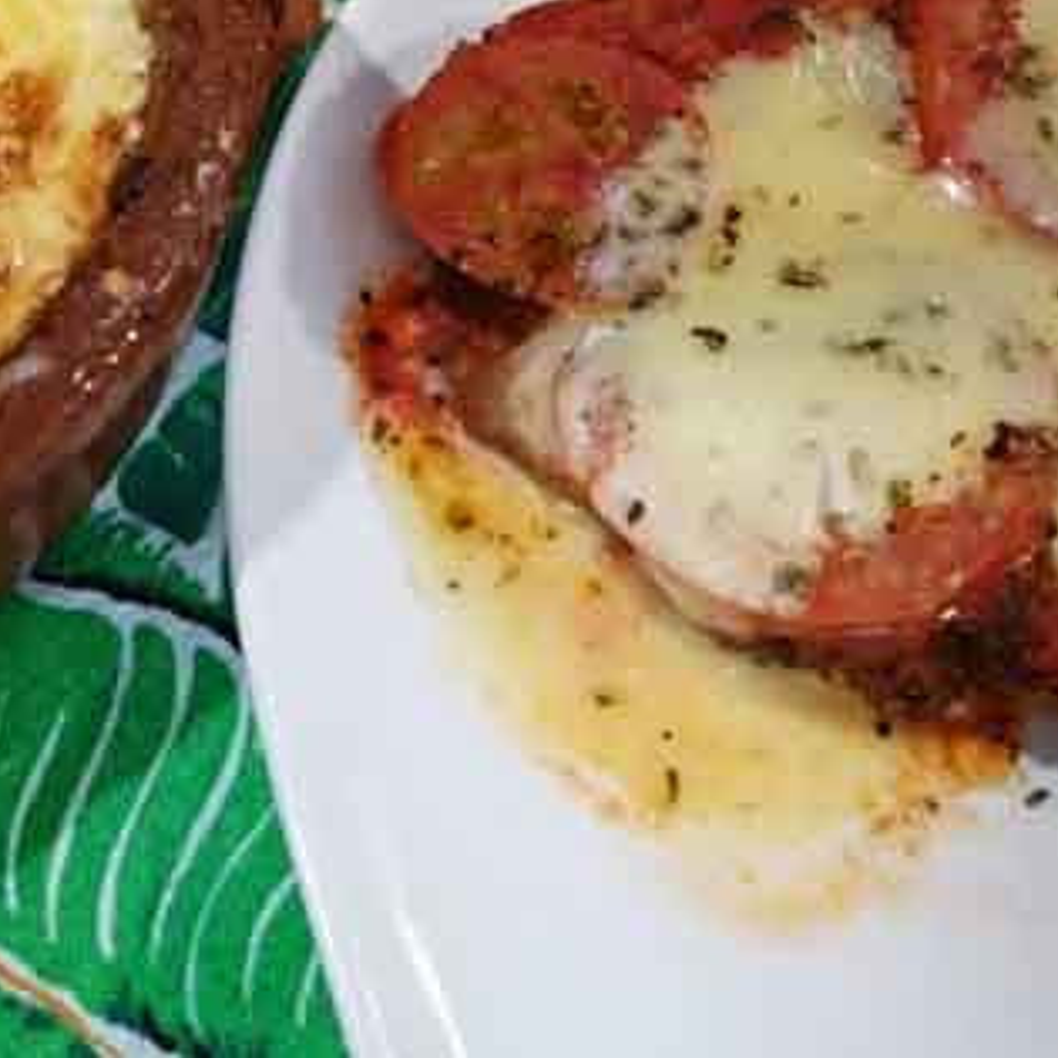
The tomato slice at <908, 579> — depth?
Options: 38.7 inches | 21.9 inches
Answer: 21.9 inches
